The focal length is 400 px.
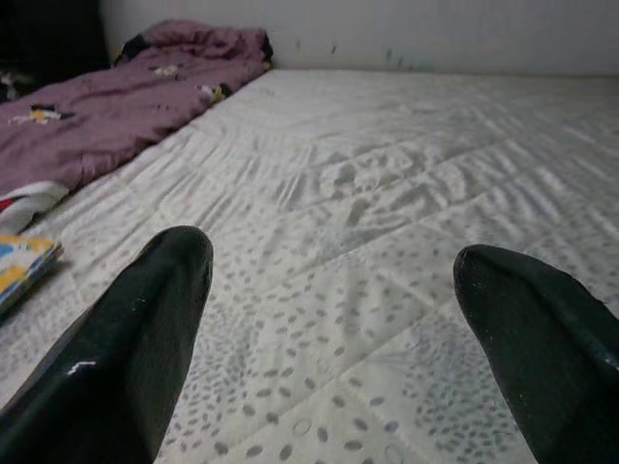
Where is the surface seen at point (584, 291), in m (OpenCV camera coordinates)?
(0.049, 0.011, 0.071)

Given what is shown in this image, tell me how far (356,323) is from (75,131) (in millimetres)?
584

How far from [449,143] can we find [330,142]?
19.5cm

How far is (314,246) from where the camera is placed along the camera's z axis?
37.5 cm

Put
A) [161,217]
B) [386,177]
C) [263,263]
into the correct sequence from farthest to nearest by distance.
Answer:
[386,177]
[161,217]
[263,263]

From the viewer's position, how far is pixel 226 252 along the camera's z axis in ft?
1.202

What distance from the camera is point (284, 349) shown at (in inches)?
10.39

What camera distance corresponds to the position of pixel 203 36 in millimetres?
1254

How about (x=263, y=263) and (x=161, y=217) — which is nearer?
(x=263, y=263)

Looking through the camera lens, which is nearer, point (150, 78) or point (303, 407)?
point (303, 407)

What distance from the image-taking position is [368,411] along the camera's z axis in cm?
22.4

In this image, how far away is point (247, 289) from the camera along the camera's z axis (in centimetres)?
32.0

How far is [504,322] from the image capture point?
8.1cm

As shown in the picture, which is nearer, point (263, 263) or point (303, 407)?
point (303, 407)

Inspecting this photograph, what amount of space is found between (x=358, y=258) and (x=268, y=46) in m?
1.126

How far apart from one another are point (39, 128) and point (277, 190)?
46.1cm

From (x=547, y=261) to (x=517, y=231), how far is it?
0.175ft

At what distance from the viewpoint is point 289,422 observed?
21.8cm

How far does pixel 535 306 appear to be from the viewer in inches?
2.77

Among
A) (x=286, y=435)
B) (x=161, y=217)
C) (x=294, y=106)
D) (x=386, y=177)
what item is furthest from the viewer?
(x=294, y=106)

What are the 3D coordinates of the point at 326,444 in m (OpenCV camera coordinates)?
(0.008, 0.112, 0.207)

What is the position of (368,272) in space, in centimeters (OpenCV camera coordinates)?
(4.9, 3.4, 33.8)

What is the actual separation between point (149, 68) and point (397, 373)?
1.172 meters
